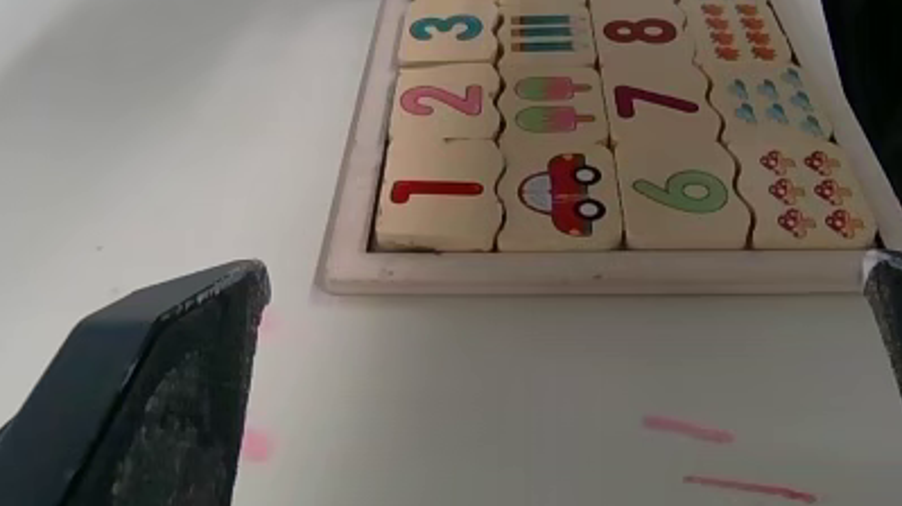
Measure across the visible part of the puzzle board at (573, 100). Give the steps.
True size ≈ 13.0 cm
Opposite edges: (360, 100), (844, 100)
Size in the image = 844 − 360 = 484 px
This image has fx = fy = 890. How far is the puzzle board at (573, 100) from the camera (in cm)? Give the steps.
Depth = focal length × true size / size in the image = 890 × 13.0 / 484 = 23.9 cm
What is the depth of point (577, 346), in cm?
17.9
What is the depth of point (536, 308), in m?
0.19
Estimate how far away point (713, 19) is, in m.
0.27
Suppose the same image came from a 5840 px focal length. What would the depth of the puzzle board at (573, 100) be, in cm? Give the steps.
Depth = focal length × true size / size in the image = 5840 × 13.0 / 484 = 156.9 cm
